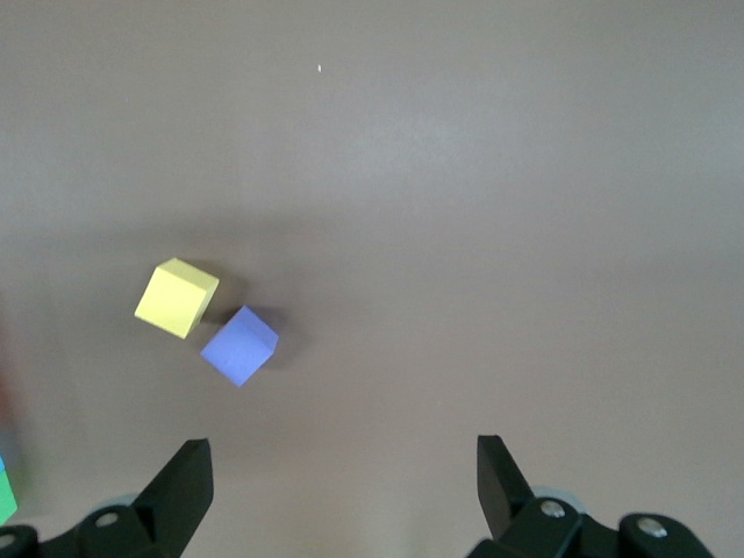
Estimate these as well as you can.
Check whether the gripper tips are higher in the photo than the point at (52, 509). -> yes
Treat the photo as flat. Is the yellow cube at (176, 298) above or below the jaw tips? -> above
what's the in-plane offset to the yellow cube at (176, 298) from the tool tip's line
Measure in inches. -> 8.1in to the left, then 0.1in up
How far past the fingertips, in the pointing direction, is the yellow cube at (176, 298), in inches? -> 13.2in
